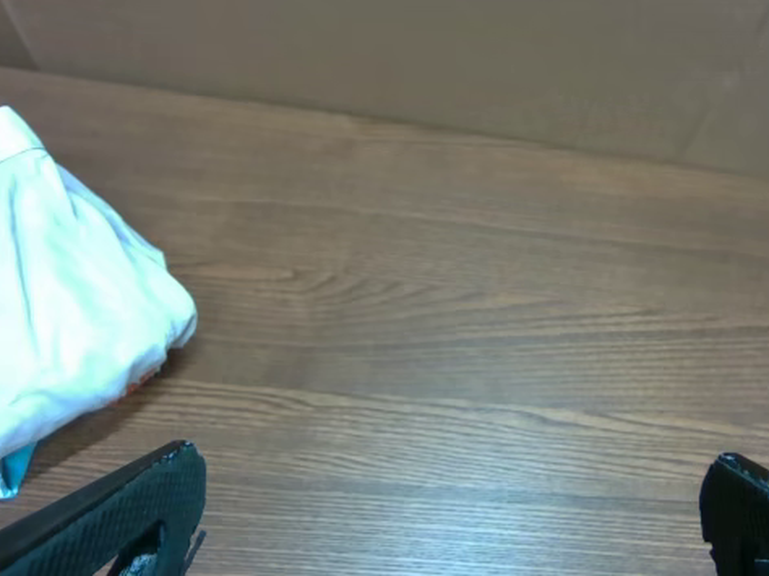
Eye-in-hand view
Measured sideways from the fingers, the position of the white garment at (68, 310) is 24.9 centimetres left.
Along the gripper's pointing direction, the white garment at (68, 310) lies ahead of the fingertips by 22.2 centimetres.
